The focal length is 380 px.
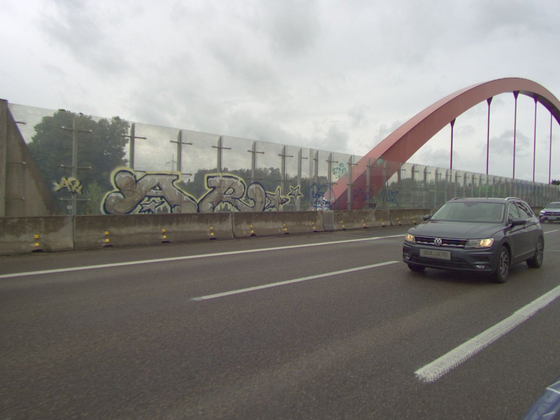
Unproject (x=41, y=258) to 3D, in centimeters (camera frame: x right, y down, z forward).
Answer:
(-602, 117, 924)

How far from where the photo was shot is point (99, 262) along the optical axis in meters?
8.71

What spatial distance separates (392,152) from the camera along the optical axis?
89.7 feet

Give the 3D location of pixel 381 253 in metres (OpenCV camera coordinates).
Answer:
(2.87, 1.19, 11.14)

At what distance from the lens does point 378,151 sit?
26.9 m

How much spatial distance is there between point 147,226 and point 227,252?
363cm

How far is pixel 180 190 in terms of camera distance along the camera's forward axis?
1487cm

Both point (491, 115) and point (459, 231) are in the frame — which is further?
point (491, 115)

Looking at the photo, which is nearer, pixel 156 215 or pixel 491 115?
pixel 156 215

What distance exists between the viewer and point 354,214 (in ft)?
69.7

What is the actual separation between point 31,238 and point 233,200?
812cm

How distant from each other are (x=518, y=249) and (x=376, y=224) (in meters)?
14.6

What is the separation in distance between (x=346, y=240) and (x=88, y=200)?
939 cm

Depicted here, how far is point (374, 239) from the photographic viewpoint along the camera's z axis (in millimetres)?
15278

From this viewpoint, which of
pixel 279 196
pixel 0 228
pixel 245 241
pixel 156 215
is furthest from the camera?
pixel 279 196

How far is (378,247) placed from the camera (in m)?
12.7

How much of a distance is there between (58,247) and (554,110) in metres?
75.5

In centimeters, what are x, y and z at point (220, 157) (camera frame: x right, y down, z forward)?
(-258, -219, 1635)

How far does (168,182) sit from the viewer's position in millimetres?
14508

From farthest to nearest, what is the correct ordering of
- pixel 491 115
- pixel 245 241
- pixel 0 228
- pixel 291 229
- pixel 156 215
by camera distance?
1. pixel 491 115
2. pixel 291 229
3. pixel 245 241
4. pixel 156 215
5. pixel 0 228

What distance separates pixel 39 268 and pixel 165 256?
2952 millimetres

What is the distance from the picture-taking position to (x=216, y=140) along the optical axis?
52.8 ft

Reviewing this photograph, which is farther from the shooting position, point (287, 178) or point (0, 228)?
point (287, 178)
